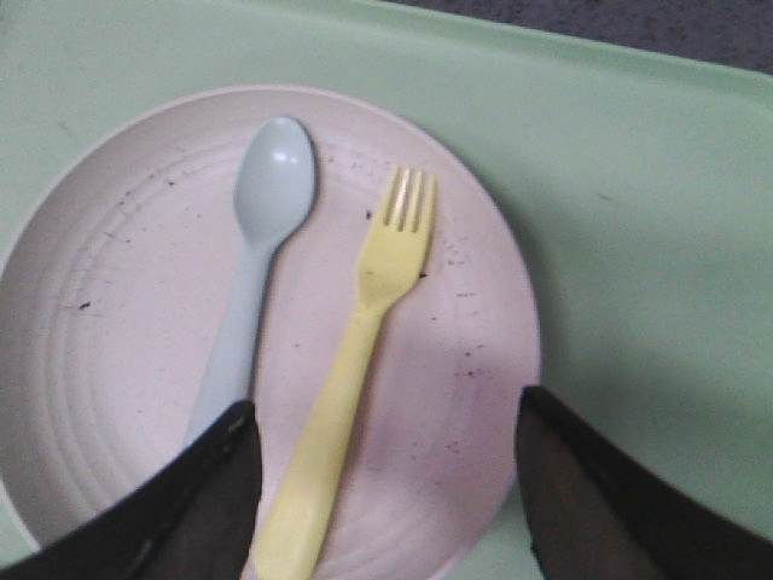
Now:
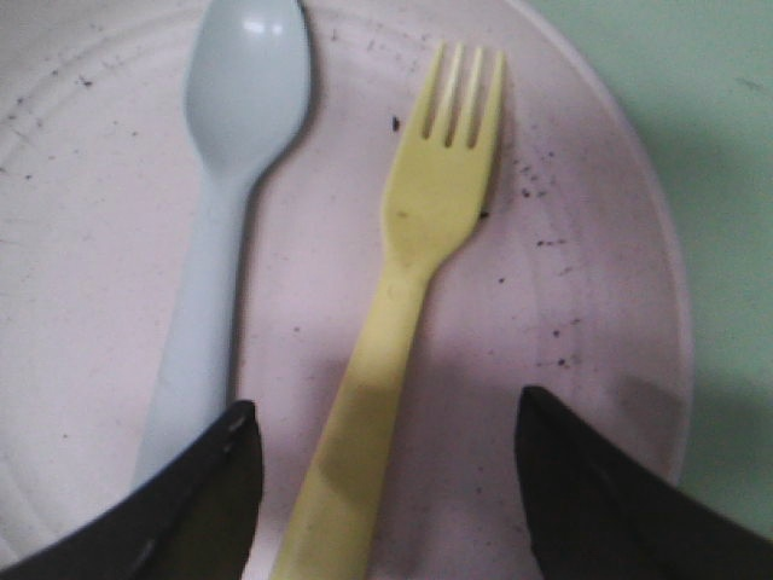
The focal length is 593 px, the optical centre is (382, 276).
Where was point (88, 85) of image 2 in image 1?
[171, 184]
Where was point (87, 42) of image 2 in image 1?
[172, 157]
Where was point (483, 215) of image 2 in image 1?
[422, 275]
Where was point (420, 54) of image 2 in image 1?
[385, 172]
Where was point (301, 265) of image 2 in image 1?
[302, 304]
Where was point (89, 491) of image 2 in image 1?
[153, 448]
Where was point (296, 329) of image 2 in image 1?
[296, 345]
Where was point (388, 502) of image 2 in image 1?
[351, 463]
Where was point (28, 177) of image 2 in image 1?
[127, 241]
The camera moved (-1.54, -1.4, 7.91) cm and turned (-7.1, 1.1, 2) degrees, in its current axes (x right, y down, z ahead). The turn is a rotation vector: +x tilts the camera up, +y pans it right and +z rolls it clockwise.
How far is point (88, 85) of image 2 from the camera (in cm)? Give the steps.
In image 1: (171, 184)
Lens distortion: small
Without the rotation = (171, 184) rotated by (7.1, -1.1, -2) degrees = (148, 114)
Shift in x = 148 - 88 = 60 px
Pixels from centre = 148 - 382 = -234 px
Depth = (focal length * move right - pixels from centre * move ahead) / shift = (593 * (-1.54) - (-234) * 7.91) / 60 = (-913.22 - (-1850.94)) / 60 = 937.72 / 60 = 15.6 cm
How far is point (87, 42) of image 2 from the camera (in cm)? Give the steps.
In image 1: (172, 157)
Lens distortion: small
Without the rotation = (172, 157) rotated by (7.1, -1.1, -2) degrees = (146, 85)
Shift in x = 146 - 87 = 59 px
Pixels from centre = 146 - 382 = -236 px
Depth = (focal length * move right - pixels from centre * move ahead) / shift = (593 * (-1.54) - (-236) * 7.91) / 59 = (-913.22 - (-1866.76)) / 59 = 953.54 / 59 = 16.2 cm
